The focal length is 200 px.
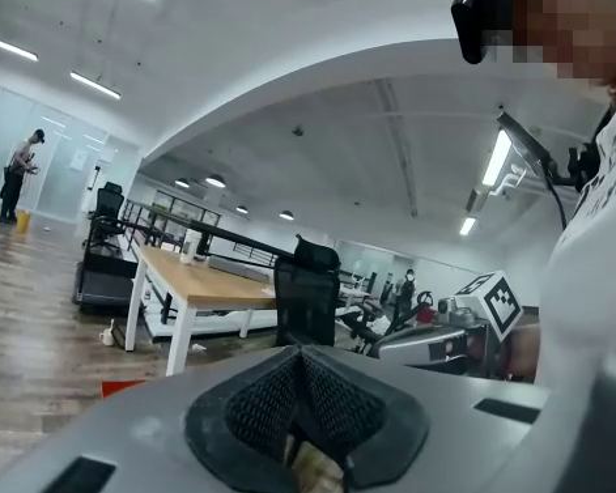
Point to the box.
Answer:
(111,387)

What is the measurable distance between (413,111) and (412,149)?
3.020 ft

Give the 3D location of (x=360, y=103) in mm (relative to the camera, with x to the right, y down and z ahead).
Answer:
(795, -2107, 2535)

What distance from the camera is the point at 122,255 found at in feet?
8.135

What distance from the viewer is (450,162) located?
295.7 centimetres

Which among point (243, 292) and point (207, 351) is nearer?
point (243, 292)

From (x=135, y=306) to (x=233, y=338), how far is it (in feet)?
3.461

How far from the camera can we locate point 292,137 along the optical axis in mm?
3899

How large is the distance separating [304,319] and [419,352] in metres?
0.893

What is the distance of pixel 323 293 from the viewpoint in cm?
117.9

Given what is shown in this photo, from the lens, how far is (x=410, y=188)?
423.2 centimetres

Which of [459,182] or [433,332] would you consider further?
[459,182]

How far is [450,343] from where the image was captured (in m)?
0.185

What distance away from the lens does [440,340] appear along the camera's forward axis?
0.188 metres

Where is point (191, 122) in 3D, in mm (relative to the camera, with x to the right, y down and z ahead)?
(-1473, -1615, 2061)

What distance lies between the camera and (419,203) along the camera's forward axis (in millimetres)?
4754

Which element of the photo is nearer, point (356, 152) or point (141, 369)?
point (141, 369)

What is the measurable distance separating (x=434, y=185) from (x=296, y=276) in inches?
164.04
